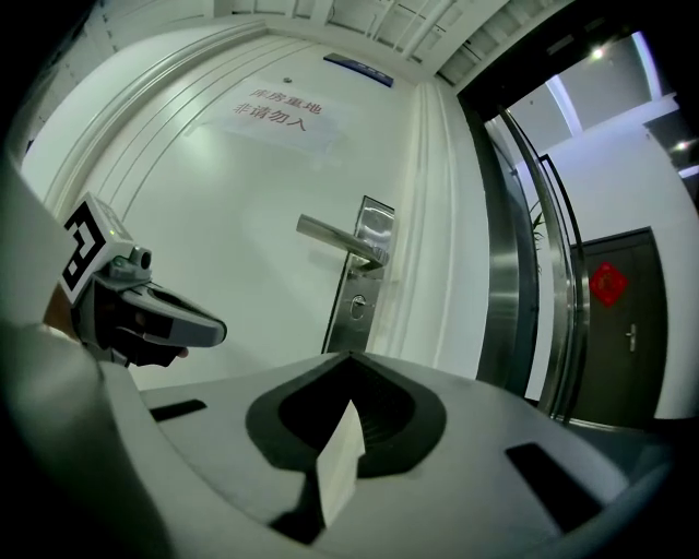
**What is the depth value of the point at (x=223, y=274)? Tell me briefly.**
Looks like 210 mm.

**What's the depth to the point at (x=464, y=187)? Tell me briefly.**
369 mm from the camera.

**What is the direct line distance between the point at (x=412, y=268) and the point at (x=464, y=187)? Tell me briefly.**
The distance is about 323 mm.

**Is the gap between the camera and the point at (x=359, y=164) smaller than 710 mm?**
Yes.

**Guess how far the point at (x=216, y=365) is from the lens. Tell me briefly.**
Its depth is about 189 mm.

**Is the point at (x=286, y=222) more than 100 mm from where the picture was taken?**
Yes.

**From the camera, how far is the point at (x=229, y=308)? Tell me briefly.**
It's about 209 mm away.

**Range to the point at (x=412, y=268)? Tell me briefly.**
Looks like 276 mm.

